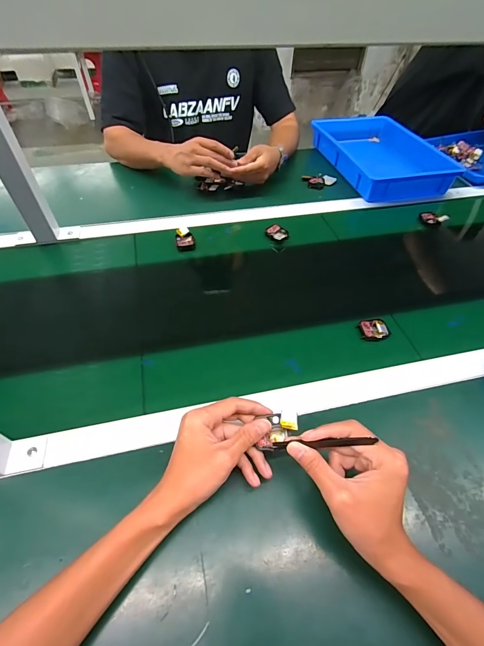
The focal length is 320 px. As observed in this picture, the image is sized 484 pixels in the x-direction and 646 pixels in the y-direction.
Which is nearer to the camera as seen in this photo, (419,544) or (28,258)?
(419,544)

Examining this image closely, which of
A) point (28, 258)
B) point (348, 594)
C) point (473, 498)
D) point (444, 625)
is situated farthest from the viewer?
point (28, 258)

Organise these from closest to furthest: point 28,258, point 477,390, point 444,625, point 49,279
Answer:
point 444,625, point 477,390, point 49,279, point 28,258

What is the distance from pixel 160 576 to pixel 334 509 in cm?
18.3

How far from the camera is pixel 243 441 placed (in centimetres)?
33.0

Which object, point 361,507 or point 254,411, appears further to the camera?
point 254,411

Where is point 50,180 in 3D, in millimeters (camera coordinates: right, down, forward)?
(-456, -338, 755)

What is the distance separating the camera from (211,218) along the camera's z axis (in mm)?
664

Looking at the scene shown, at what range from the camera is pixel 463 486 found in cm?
36.4

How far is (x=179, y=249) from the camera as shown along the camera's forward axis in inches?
24.47

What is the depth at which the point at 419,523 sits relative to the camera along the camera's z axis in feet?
1.122

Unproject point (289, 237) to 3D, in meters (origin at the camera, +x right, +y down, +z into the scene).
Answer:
(0.100, -0.179, 0.662)

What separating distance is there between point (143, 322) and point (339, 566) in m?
0.962

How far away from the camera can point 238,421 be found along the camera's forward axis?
36.5cm

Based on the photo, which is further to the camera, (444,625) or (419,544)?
(419,544)

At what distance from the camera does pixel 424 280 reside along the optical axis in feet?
4.005

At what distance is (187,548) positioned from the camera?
0.323 meters

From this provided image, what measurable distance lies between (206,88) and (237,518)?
37.35 inches

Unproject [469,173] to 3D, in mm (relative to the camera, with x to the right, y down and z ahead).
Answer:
(560, -369, 782)

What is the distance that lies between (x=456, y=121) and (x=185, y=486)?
135.8 cm

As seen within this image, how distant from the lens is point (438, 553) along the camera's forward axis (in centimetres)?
32.7

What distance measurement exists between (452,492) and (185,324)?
101.0cm

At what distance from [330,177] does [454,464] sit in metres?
0.669
